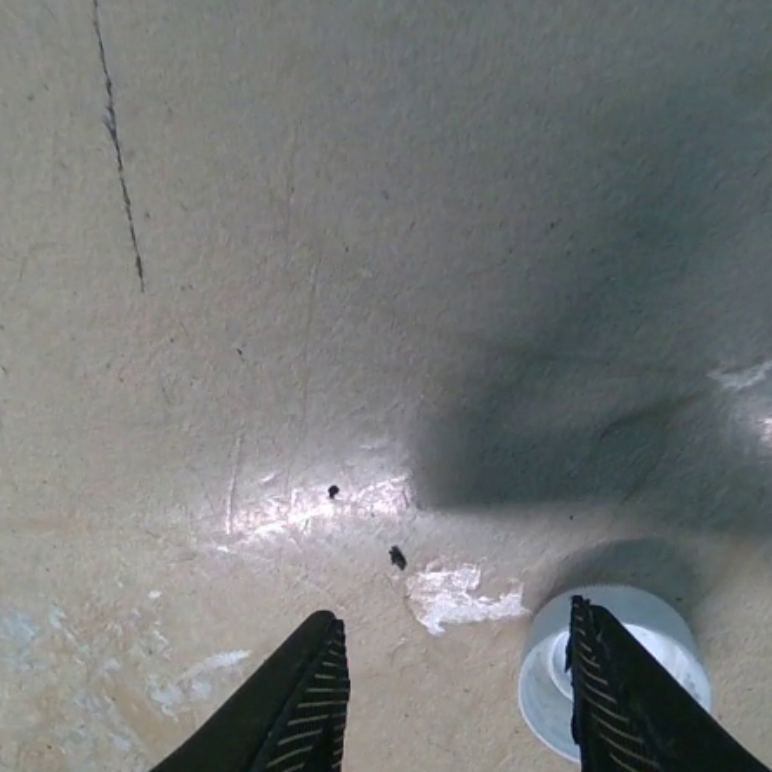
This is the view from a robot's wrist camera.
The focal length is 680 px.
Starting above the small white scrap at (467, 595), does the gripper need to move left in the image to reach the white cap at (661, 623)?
No.

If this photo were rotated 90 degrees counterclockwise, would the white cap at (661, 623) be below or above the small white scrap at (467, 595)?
Above.

